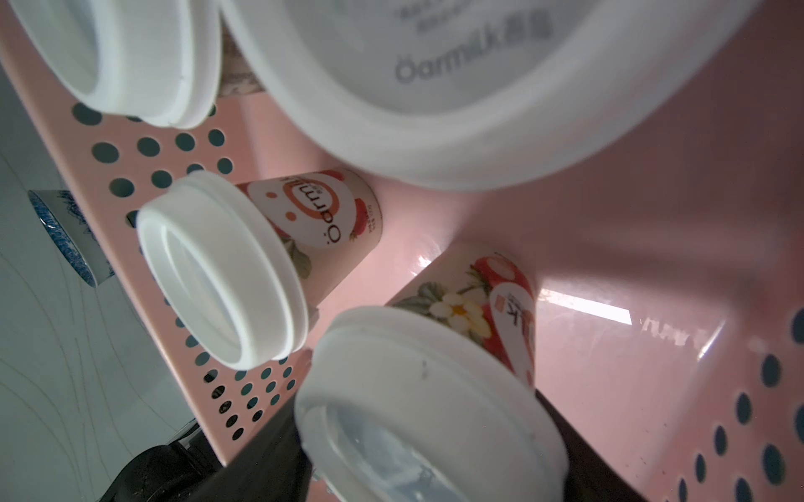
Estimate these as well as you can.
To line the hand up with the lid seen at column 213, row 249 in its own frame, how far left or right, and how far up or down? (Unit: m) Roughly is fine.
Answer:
You'd move 0.06 m to the left and 0.05 m up.
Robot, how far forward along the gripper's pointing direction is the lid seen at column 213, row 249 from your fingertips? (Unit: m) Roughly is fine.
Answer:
0.01 m or so.
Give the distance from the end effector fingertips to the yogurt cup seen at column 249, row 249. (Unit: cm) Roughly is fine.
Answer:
Approximately 7 cm.
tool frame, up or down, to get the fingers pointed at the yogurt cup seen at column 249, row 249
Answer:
Shift up.
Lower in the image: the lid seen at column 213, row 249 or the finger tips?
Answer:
In the image, the finger tips appear lower than the lid seen at column 213, row 249.
